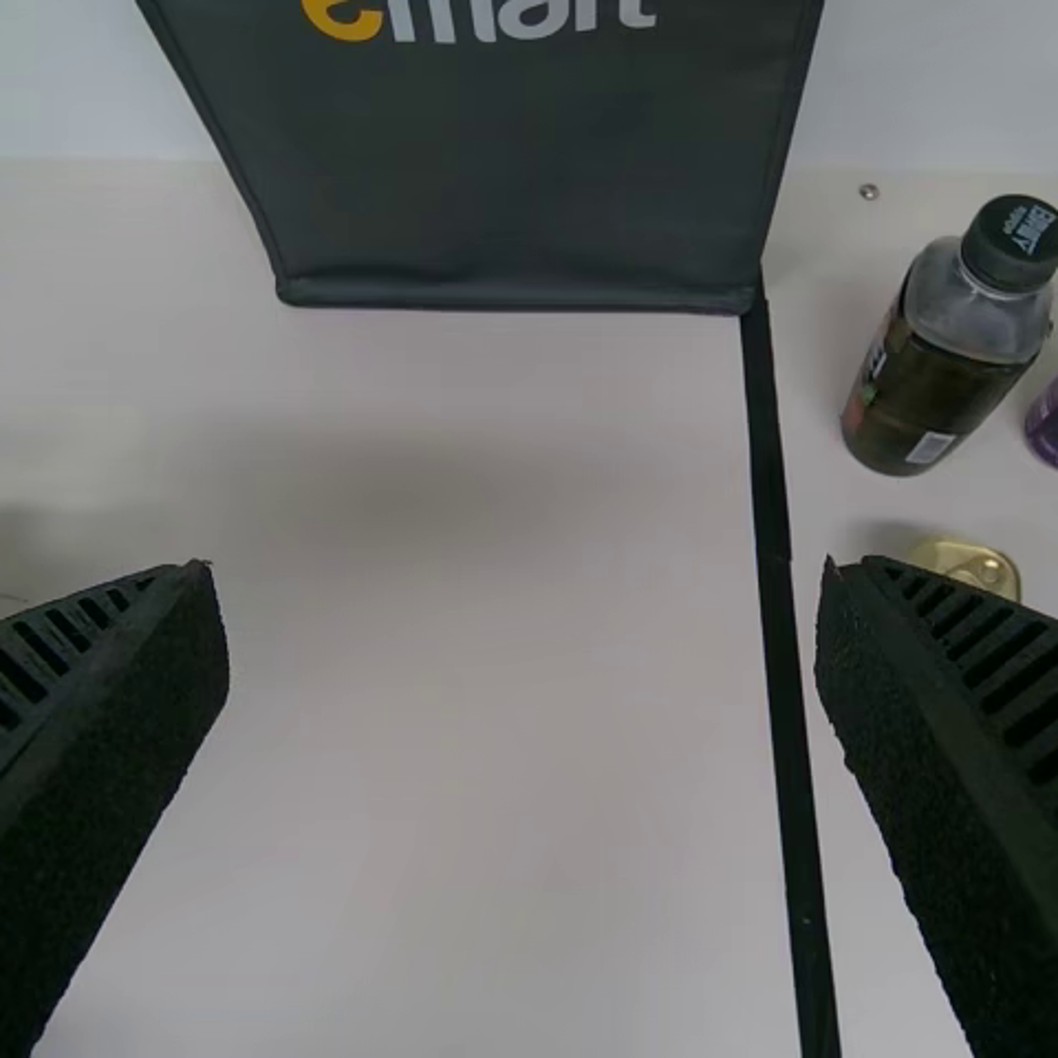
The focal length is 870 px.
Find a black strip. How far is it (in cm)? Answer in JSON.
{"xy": [761, 391], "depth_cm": 52.2}
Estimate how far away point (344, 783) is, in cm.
42.3
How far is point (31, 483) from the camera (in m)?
0.489
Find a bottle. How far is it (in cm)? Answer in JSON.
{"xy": [966, 325], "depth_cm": 38.5}
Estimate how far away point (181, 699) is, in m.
0.100
